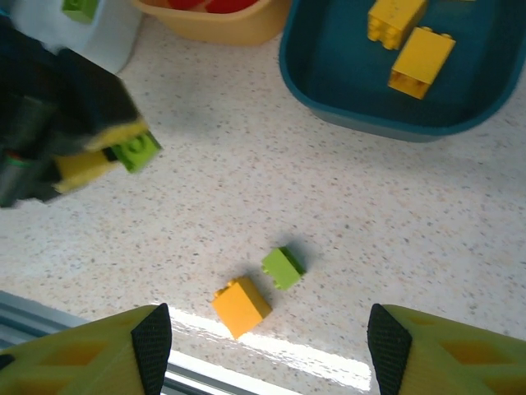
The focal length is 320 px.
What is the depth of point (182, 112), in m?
0.34
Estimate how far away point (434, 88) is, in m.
0.27
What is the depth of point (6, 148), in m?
0.15
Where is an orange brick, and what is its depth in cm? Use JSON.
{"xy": [240, 306], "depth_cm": 27.1}
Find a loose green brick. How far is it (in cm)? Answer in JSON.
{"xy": [283, 267], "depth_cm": 26.5}
